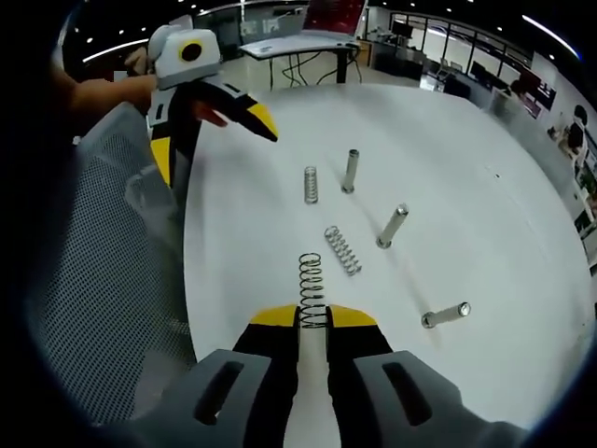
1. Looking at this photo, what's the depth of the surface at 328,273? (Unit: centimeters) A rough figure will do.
18
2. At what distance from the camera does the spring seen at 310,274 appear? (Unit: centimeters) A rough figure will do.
18
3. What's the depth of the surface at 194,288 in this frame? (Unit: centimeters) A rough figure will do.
17
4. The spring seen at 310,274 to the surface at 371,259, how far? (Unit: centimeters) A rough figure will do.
6
